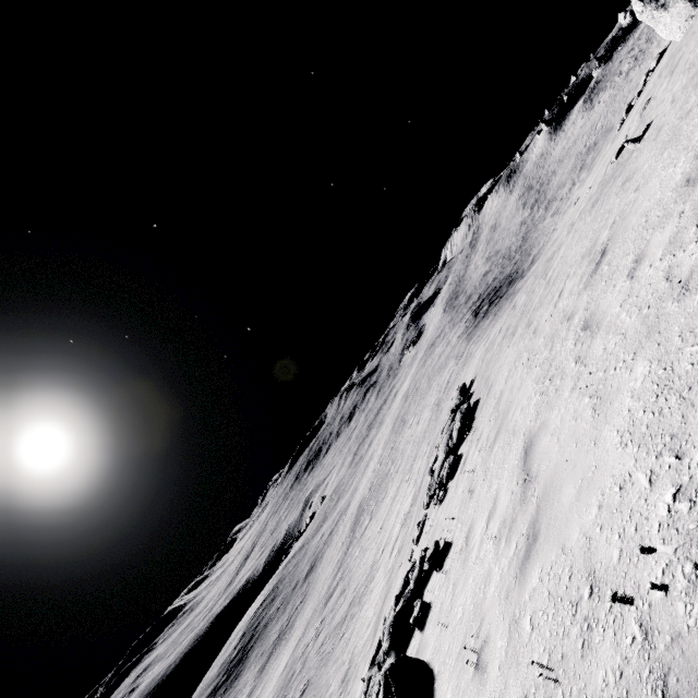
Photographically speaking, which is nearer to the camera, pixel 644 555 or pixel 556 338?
pixel 644 555

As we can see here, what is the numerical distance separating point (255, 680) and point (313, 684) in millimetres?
25879

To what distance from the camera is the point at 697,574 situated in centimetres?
171

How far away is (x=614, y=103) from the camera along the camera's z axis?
52.5 m

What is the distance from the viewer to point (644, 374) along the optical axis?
315 centimetres

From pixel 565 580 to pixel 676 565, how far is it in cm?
118

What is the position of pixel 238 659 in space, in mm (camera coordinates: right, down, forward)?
(-15820, 44342, 49875)

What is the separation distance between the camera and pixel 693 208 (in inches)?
158

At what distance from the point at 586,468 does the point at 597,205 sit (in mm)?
11581

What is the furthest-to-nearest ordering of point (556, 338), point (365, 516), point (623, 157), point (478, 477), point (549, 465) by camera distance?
point (365, 516), point (623, 157), point (478, 477), point (556, 338), point (549, 465)

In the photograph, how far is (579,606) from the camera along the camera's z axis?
247cm

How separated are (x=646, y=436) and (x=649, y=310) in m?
1.80

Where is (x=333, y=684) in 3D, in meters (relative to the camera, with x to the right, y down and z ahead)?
(-0.85, 18.09, 18.83)

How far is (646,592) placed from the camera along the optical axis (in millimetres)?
1964

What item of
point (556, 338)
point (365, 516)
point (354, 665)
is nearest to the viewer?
point (556, 338)

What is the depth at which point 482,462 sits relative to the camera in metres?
7.91

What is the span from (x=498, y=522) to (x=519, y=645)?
2155 mm

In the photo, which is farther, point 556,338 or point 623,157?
point 623,157

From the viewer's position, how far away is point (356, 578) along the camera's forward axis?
26469mm

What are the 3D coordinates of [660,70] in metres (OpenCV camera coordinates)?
(14.44, -12.92, 16.19)

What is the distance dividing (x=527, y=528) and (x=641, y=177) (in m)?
7.65

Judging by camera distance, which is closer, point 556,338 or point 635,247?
point 635,247

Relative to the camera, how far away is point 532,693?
256 cm
